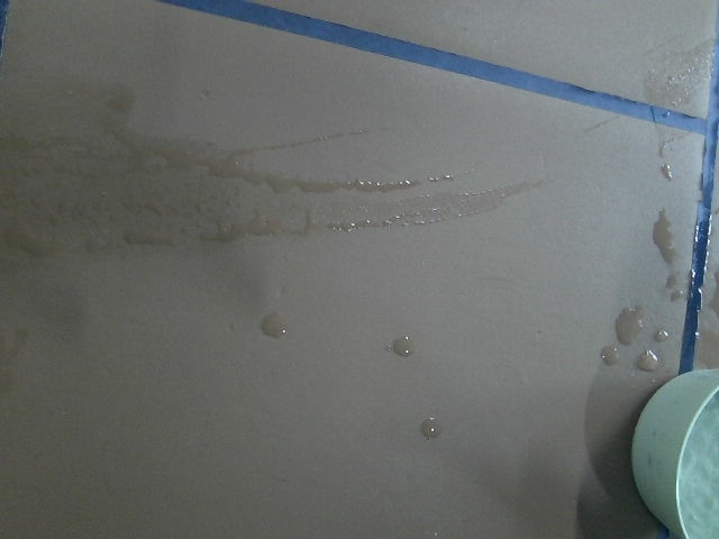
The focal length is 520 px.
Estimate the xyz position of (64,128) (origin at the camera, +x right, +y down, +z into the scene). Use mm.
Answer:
(-131, -64, 232)

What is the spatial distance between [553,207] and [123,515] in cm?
27.3

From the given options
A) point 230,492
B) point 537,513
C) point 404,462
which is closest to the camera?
point 230,492

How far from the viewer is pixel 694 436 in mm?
318

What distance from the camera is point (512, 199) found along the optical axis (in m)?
0.29

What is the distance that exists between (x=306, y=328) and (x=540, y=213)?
148mm

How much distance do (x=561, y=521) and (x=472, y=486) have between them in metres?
0.06

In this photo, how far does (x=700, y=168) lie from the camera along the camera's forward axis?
328mm

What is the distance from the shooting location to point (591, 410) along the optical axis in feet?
1.01

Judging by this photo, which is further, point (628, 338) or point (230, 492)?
point (628, 338)

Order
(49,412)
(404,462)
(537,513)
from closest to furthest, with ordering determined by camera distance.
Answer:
1. (49,412)
2. (404,462)
3. (537,513)

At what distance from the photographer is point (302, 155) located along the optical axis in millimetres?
260

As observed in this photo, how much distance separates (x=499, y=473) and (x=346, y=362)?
0.363ft

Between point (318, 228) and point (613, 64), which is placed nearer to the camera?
point (318, 228)

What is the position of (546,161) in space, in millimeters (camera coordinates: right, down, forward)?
(106, -64, 298)

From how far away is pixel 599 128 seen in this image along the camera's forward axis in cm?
30.7

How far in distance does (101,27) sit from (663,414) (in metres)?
0.35

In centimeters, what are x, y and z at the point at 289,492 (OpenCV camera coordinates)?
(-3.5, 11.0, 26.1)

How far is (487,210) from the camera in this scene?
0.946 ft

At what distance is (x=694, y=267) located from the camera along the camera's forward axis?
32.8cm

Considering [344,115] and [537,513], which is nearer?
[344,115]

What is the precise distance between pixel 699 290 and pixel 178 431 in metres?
0.32

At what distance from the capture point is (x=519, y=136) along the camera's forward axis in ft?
0.96
